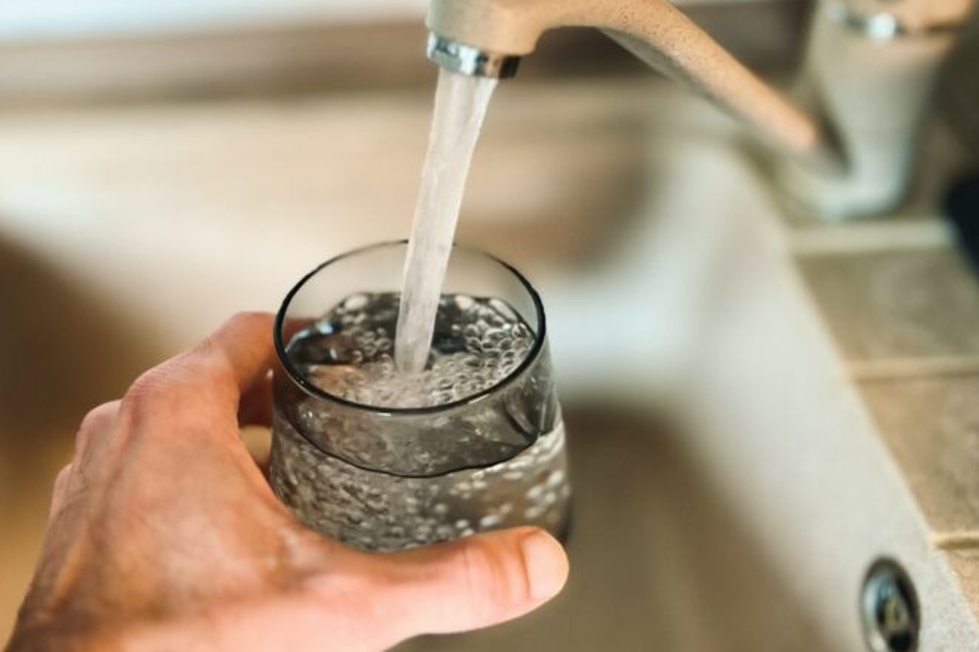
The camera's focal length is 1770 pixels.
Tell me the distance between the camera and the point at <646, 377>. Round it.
32 inches

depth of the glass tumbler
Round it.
20 inches

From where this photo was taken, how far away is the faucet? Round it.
26 inches

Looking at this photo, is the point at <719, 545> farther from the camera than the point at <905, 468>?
Yep

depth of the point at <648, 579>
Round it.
30 inches

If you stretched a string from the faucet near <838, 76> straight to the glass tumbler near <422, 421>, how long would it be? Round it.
10 inches

